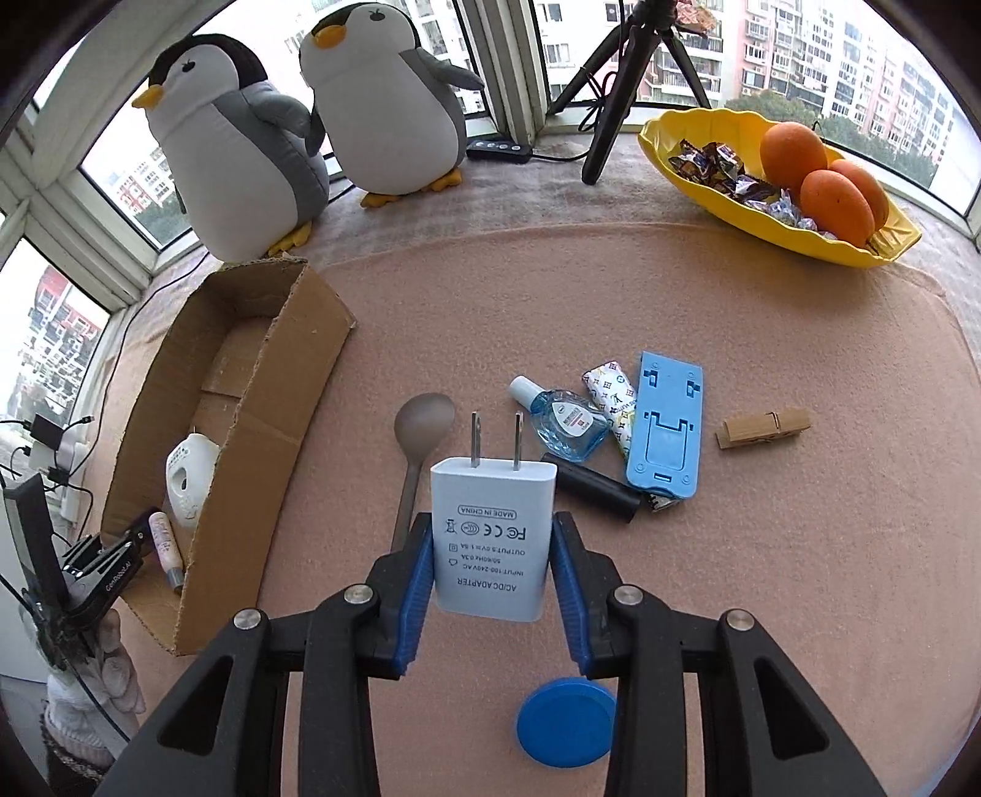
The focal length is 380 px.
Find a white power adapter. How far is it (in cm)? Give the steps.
Location: (492, 507)
Edge pixels: (432, 509), (551, 520)
Span in the image = sqrt((551 - 432)**2 + (520 - 509)**2) = 120 px
Physical span ~ 3.4 cm
Depth = focal length * physical span / span in the image = 380 * 3.4 / 120 = 10.8 cm
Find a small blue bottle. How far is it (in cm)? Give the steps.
Location: (567, 424)
Edge pixels: (537, 433), (573, 393)
Span in the image = sqrt((573 - 537)**2 + (433 - 393)**2) = 54 px
Physical span ~ 2.7 cm
Depth = focal length * physical span / span in the image = 380 * 2.7 / 54 = 19.0 cm
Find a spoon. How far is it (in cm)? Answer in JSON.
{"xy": [423, 419], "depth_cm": 21.6}
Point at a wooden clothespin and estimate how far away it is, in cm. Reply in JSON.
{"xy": [744, 430], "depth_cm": 16.5}
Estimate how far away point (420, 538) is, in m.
0.101
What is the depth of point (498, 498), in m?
0.101
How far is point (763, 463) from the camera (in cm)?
16.8
